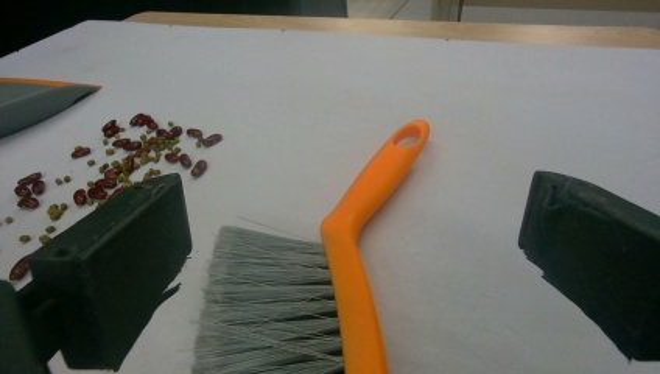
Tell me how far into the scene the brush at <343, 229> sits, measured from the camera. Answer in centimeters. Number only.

17.6

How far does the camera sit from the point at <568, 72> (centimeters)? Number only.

28.0

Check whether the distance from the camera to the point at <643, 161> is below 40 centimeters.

yes

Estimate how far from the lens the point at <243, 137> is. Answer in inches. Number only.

10.7

